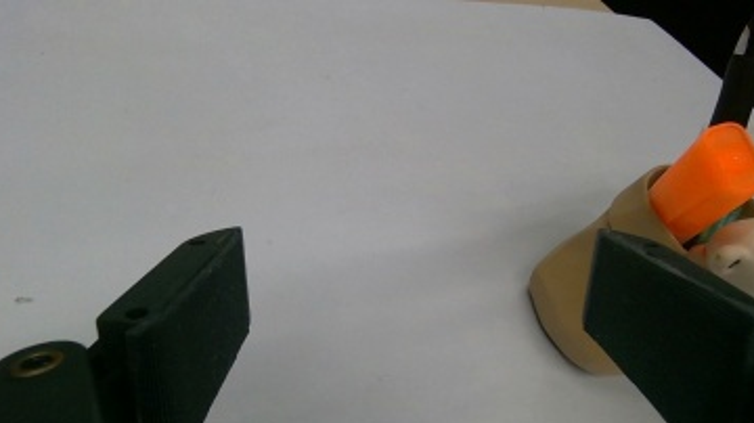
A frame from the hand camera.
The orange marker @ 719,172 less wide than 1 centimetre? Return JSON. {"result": false}
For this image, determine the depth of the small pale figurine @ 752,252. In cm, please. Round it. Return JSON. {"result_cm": 14}
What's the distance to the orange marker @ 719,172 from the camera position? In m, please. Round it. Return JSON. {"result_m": 0.14}
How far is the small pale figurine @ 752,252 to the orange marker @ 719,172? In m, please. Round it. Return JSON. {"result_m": 0.03}
